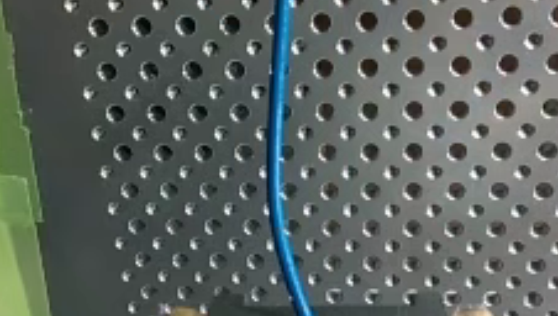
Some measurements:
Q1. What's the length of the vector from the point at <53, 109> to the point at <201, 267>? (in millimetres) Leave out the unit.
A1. 104

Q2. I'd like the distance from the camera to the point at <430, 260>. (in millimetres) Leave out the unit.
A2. 352

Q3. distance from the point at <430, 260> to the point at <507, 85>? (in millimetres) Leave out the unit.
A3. 93

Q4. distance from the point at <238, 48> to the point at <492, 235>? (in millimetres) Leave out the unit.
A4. 145

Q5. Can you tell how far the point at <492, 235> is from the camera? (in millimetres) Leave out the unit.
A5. 343

